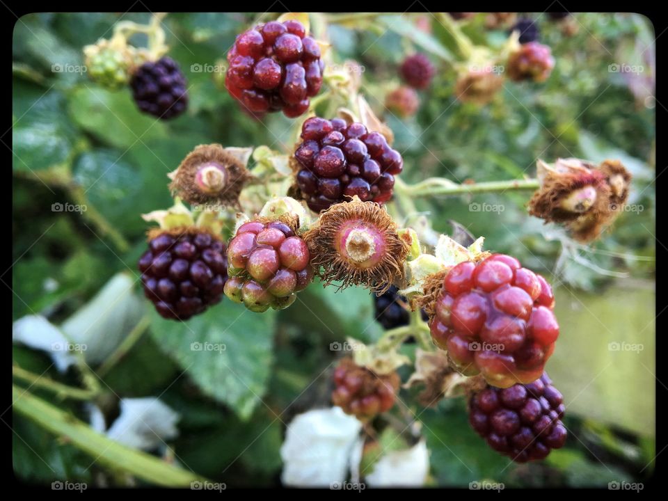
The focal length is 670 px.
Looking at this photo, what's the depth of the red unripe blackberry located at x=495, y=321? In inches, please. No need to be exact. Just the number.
4
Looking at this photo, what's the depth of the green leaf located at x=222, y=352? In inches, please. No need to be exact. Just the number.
6
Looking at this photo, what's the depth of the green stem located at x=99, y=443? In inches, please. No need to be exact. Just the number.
6
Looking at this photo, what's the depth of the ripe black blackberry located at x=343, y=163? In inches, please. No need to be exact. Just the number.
4
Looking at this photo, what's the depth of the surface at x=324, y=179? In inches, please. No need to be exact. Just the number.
4
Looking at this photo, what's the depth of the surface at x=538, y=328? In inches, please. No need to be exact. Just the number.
3
